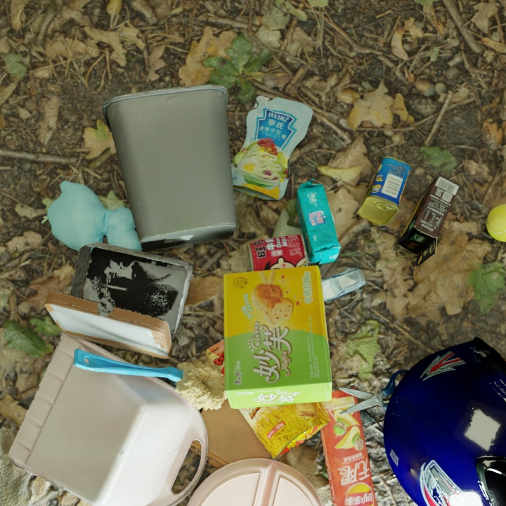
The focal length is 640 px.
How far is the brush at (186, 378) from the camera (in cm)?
95.1
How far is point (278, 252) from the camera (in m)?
1.045
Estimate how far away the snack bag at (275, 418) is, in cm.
102.5
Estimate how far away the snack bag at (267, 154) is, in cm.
113.8
